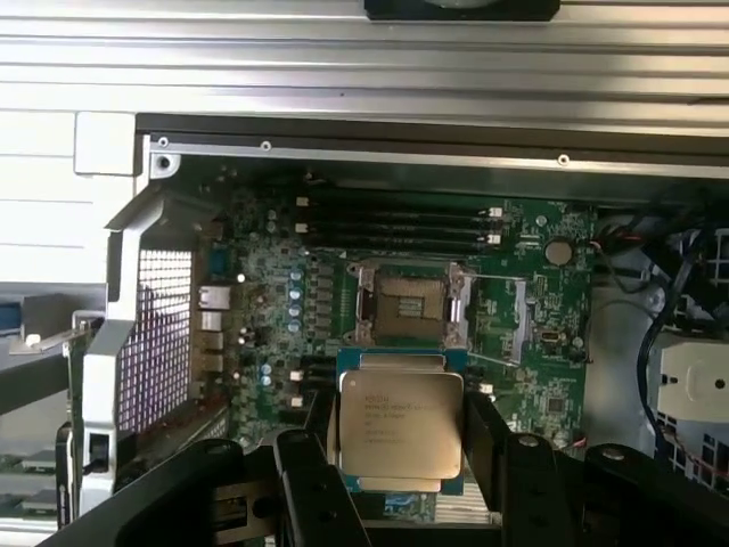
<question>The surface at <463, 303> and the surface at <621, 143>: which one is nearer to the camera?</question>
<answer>The surface at <621, 143></answer>
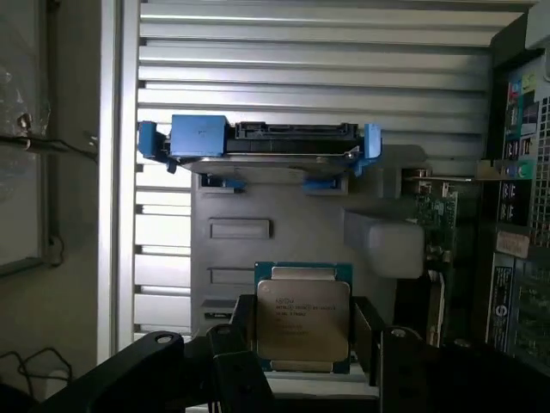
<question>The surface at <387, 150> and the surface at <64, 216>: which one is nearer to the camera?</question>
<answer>The surface at <387, 150></answer>
